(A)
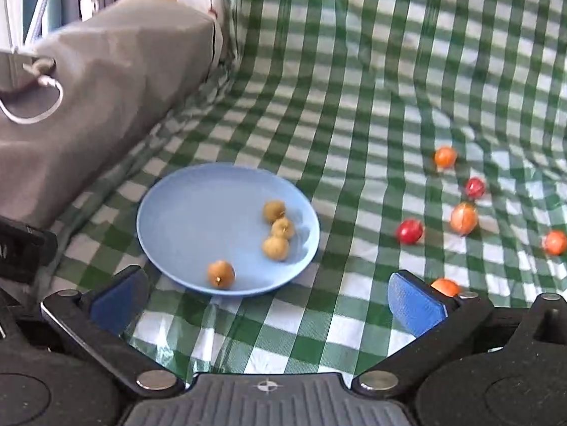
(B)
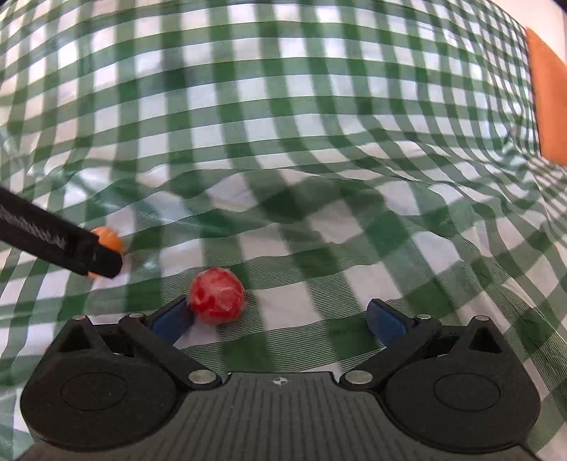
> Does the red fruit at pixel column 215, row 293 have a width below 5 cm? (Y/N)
Y
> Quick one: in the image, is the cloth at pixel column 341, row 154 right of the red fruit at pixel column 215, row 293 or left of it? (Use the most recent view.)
right
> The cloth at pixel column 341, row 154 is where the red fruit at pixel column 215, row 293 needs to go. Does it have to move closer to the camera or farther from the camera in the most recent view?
farther
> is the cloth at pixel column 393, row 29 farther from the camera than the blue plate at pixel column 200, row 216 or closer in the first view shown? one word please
farther
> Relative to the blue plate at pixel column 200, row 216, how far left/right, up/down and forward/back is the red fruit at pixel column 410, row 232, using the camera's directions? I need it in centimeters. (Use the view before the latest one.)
right: 25.1, down: 2.1 and forward: 0.7
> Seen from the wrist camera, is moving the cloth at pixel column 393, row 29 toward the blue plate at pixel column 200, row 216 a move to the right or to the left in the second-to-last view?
left
